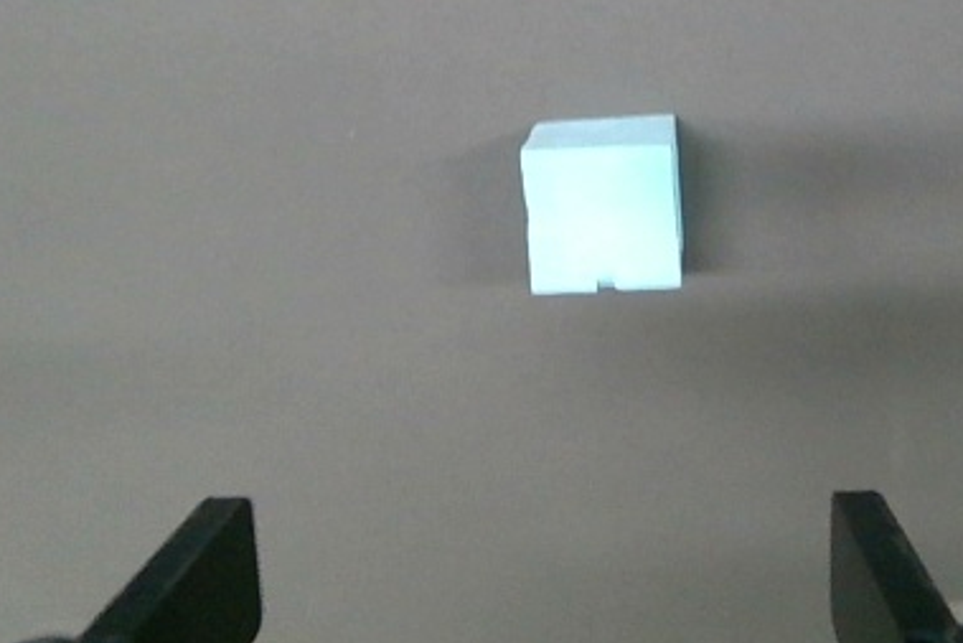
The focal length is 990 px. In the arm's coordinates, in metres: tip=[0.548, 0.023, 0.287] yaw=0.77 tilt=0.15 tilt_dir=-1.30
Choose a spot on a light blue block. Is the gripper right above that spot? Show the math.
Light blue block: pixel (598, 176)
Where the gripper would land: (623, 223)
Offset right in the picture: about -0.009 m
Offset up in the picture: about 0.019 m
Picture right, in the arm's axes = (cos(yaw), sin(yaw)) = (cos(0.77), sin(0.77)) = (0.718, 0.696)
Picture up, in the arm's axes = (-sin(yaw), cos(yaw)) = (-0.696, 0.718)
Move = offset right * picture right + offset up * picture up = -0.009 * (0.718, 0.696) + 0.019 * (-0.696, 0.718) = (-0.020, 0.007) m
Target = tip + move = (0.548, 0.023) + (-0.020, 0.007) = (0.528, 0.030) m
Length of the move = sqrt((-0.020)^2 + 0.007^2) = 0.021 m
Lined up (within 0.02 m)? 0.021 >= 0.02, so no
